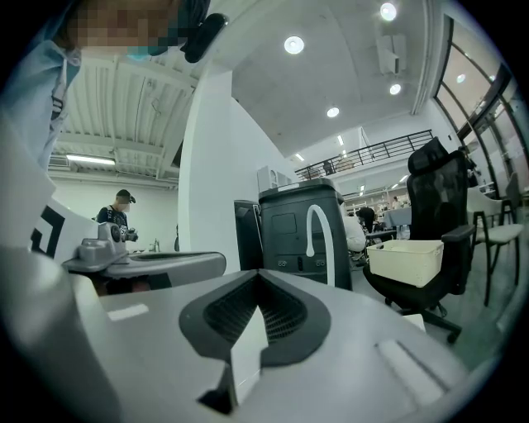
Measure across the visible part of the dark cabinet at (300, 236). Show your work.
Physical size: about 52.7 cm
Edge pixels: (261, 240), (346, 233)
Apparent size = sqrt((346 - 261)^2 + (240 - 233)^2) = 85 px
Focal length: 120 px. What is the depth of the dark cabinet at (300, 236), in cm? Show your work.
Distance from the camera = focal length * physical size / apparent size = 120 * 52.7 / 85 = 74.4 cm
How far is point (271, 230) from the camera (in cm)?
78.4
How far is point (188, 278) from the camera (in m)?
0.083
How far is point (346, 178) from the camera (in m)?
4.461
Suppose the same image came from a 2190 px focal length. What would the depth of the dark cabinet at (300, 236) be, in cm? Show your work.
Distance from the camera = focal length * physical size / apparent size = 2190 * 52.7 / 85 = 1357.8 cm
